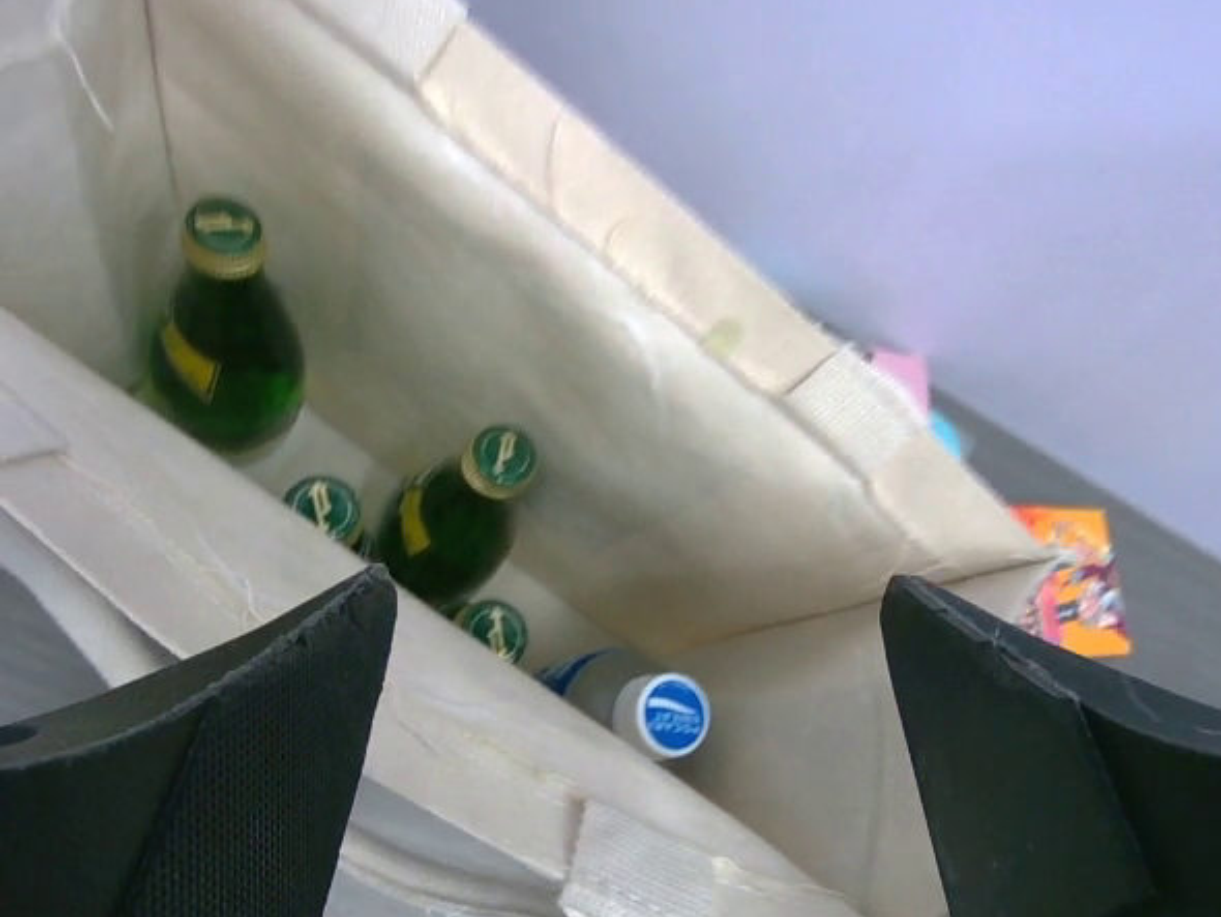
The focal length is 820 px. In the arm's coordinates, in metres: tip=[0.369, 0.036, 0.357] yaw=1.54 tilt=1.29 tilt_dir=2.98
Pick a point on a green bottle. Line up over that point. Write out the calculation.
Green bottle: pixel (448, 528)
Spot straight below the gripper: (500, 677)
Gap right in the picture ≈ -0.001 m
Gap up in the picture ≈ 0.082 m
Picture right, in the arm's axes = (cos(yaw), sin(yaw)) = (cos(1.54), sin(1.54)) = (0.031, 1.000)
Picture up, in the arm's axes = (-sin(yaw), cos(yaw)) = (-1.000, 0.031)
Move = gap right * picture right + gap up * picture up = -0.001 * (0.031, 1.000) + 0.082 * (-1.000, 0.031) = (-0.082, 0.002) m
Goal = tip + move = (0.369, 0.036) + (-0.082, 0.002) = (0.287, 0.038) m
Distance to move = sqrt((-0.082)^2 + 0.002^2) = 0.082 m
Lined up to begin with (within 0.02 m)? 0.082 >= 0.02, so no
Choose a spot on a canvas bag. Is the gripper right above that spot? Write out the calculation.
Canvas bag: pixel (481, 265)
Spot straight below the gripper: (500, 677)
Gap right in the picture ≈ -0.018 m
Gap up in the picture ≈ 0.137 m
Picture right, in the arm's axes = (cos(yaw), sin(yaw)) = (cos(1.54), sin(1.54)) = (0.031, 1.000)
Picture up, in the arm's axes = (-sin(yaw), cos(yaw)) = (-1.000, 0.031)
Move = gap right * picture right + gap up * picture up = -0.018 * (0.031, 1.000) + 0.137 * (-1.000, 0.031) = (-0.138, -0.014) m
Goal = tip + move = (0.369, 0.036) + (-0.138, -0.014) = (0.231, 0.022) m
Distance to move = sqrt((-0.138)^2 + (-0.014)^2) = 0.139 m
Lined up (within 0.02 m)? 0.139 >= 0.02, so no
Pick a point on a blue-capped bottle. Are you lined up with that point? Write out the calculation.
Blue-capped bottle: pixel (654, 706)
Spot straight below the gripper: (500, 677)
Gap right in the picture ≈ 0.065 m
Gap up in the picture ≈ -0.001 m
Picture right, in the arm's axes = (cos(yaw), sin(yaw)) = (cos(1.54), sin(1.54)) = (0.031, 1.000)
Picture up, in the arm's axes = (-sin(yaw), cos(yaw)) = (-1.000, 0.031)
Move = gap right * picture right + gap up * picture up = 0.065 * (0.031, 1.000) + (-0.001) * (-1.000, 0.031) = (0.003, 0.065) m
Goal = tip + move = (0.369, 0.036) + (0.003, 0.065) = (0.372, 0.101) m
Distance to move = sqrt(0.003^2 + 0.065^2) = 0.065 m
Lined up (within 0.02 m)? 0.065 >= 0.02, so no
